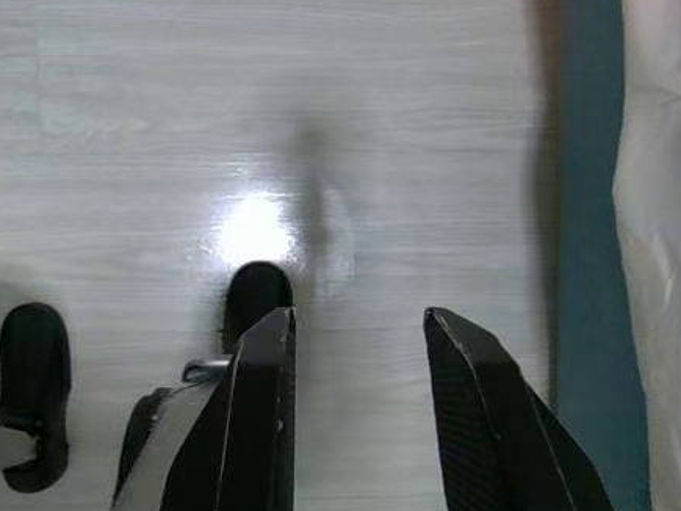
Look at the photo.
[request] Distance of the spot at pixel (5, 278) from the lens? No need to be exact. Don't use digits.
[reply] six hundred twenty-three millimetres
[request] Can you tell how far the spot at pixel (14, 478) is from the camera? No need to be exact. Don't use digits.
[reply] six hundred two millimetres
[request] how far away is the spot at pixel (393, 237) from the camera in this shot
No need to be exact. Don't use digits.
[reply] six hundred fifty-six millimetres
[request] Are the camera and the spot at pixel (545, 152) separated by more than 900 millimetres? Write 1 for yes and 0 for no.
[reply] 0
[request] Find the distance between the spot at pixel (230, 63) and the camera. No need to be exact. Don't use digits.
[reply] six hundred thirty-one millimetres
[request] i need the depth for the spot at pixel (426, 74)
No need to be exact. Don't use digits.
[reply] six hundred forty-eight millimetres
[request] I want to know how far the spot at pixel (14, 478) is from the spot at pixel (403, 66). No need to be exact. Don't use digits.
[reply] five hundred forty-seven millimetres
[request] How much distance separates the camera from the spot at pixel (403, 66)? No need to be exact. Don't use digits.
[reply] six hundred forty-five millimetres
